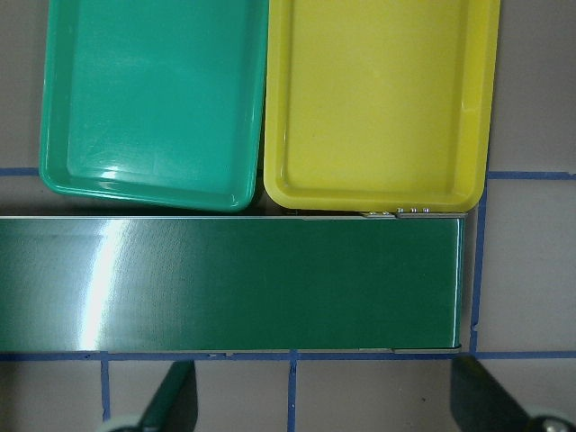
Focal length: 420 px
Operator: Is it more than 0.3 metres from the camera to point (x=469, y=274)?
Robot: Yes
